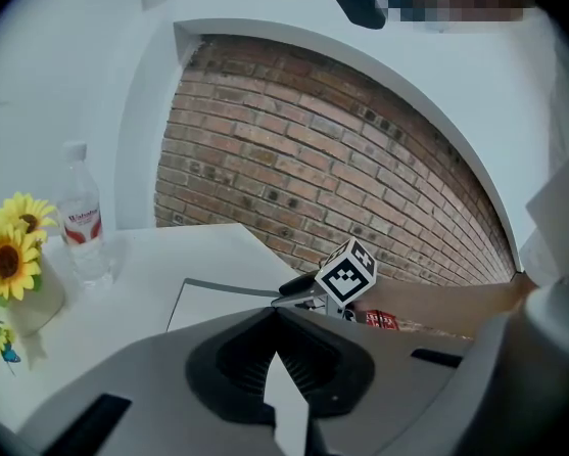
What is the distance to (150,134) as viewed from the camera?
1.360 feet

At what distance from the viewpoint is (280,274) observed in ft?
1.34

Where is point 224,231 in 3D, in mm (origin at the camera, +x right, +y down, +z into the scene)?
(-201, 12, 491)

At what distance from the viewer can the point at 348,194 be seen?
55.2cm

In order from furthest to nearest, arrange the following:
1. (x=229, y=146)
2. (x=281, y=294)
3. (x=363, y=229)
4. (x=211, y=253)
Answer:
(x=363, y=229)
(x=229, y=146)
(x=211, y=253)
(x=281, y=294)

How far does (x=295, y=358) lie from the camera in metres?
0.07

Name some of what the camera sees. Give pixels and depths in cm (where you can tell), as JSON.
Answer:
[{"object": "water bottle", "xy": [82, 226]}, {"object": "notebook", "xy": [210, 302], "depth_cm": 25.0}]

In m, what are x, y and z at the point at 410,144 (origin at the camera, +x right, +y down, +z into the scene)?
(0.499, -0.331, 0.472)

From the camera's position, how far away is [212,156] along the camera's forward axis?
50.8 cm

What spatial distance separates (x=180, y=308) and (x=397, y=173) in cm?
78.1

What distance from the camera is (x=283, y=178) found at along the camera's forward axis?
0.54m

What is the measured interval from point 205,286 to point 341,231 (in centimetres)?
52.0

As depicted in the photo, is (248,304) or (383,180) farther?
(383,180)

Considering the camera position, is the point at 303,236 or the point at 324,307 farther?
the point at 303,236

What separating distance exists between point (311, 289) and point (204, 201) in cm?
52.3

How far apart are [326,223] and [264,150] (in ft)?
1.17

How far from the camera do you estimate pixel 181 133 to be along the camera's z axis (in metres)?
0.47

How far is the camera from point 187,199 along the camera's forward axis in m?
0.56
